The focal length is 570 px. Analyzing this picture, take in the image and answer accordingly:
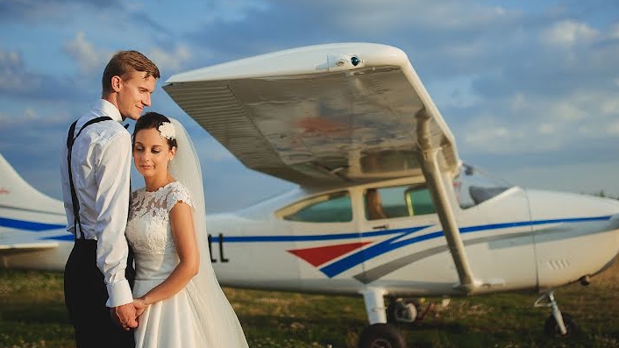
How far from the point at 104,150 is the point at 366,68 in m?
1.73

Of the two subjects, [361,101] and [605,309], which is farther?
[605,309]

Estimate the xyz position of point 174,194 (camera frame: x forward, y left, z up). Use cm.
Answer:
(249, 60, -9)

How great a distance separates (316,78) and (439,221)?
3.49 metres

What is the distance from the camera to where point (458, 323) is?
8.17m

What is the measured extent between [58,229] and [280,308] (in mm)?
4182

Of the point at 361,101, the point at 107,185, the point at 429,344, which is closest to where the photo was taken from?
the point at 107,185

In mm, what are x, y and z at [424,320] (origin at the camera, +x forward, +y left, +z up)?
(8429, -1708, -2172)

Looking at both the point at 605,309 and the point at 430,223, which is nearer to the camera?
the point at 430,223

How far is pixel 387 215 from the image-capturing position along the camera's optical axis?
693cm

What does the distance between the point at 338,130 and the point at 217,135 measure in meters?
1.08

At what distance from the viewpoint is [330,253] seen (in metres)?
6.97

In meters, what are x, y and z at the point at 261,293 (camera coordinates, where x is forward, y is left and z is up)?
(13.29, 1.13, -2.81)

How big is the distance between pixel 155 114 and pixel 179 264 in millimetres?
704

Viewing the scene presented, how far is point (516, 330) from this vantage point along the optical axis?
746 cm

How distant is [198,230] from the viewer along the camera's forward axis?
105 inches

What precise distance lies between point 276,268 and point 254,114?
332 centimetres

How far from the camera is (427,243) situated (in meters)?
6.73

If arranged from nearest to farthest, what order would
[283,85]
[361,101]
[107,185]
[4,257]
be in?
[107,185] < [283,85] < [361,101] < [4,257]

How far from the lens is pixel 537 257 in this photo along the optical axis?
263 inches

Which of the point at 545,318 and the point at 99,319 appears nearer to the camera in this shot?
the point at 99,319

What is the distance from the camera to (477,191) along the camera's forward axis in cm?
691

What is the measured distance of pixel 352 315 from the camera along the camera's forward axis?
9508mm
